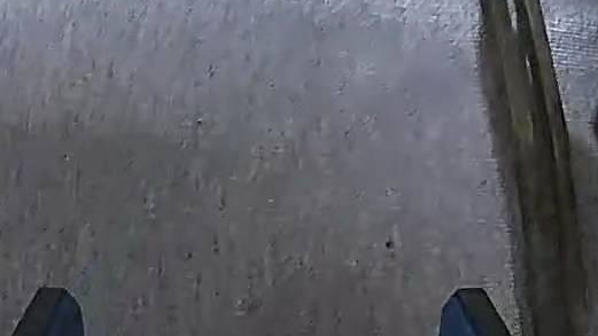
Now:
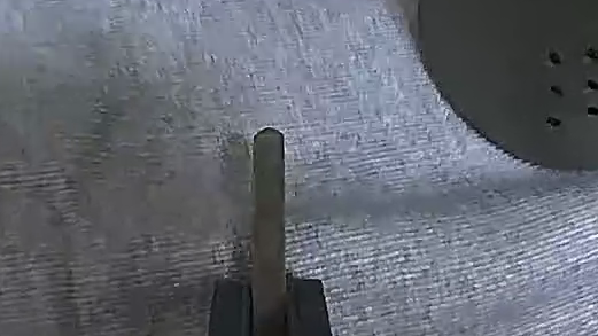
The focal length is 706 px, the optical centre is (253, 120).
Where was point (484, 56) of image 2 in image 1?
out of view
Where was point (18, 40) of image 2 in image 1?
out of view
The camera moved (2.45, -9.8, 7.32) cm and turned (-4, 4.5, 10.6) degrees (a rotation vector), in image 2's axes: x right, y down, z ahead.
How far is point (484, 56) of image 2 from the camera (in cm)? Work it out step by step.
In image 1: out of view, so can't triangulate
Depth: about 15.0 cm
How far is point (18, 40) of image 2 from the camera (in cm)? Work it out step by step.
In image 1: out of view, so can't triangulate
Depth: about 15.5 cm
